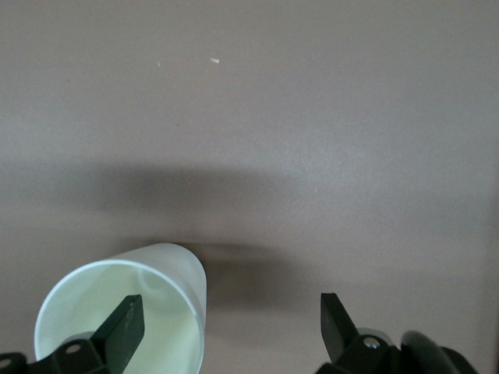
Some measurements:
1. in gripper frame, up/down to the cup located at (165, 273), in centimetres? Leave out the unit. Count down as positive.
-2.4
2. The cup located at (165, 273) sideways from the fingers: how far, in centimetres? Leave out the unit. Positive means right.
-2.8
3. How far back from the lens is the cup located at (165, 273), in centimetres? Leave out the unit.
13.7
